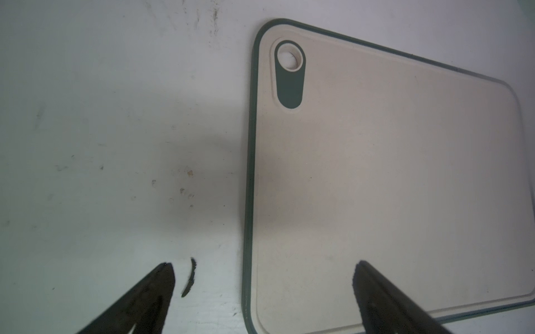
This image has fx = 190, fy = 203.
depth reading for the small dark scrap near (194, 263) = 0.15m.
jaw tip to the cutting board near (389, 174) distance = 0.17m.
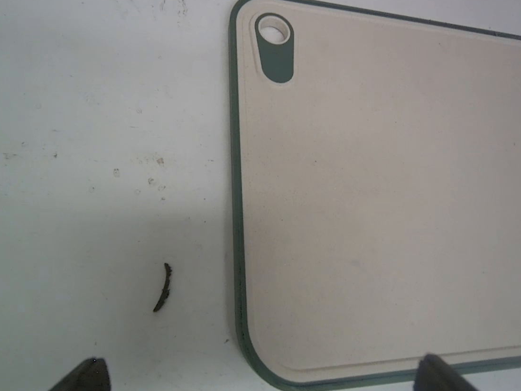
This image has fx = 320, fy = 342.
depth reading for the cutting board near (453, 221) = 0.24m.
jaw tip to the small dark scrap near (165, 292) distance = 0.10m.
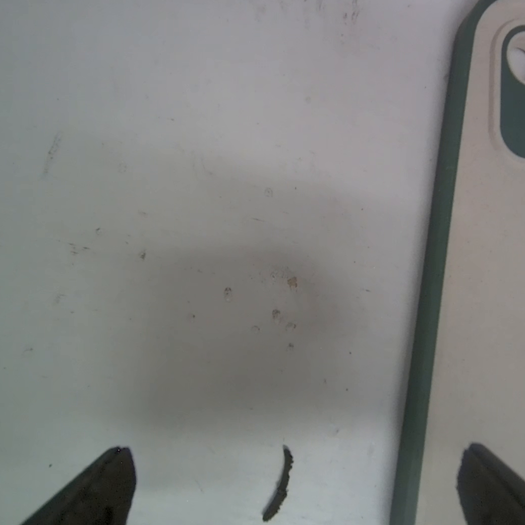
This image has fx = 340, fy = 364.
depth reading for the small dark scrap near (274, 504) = 0.13m.
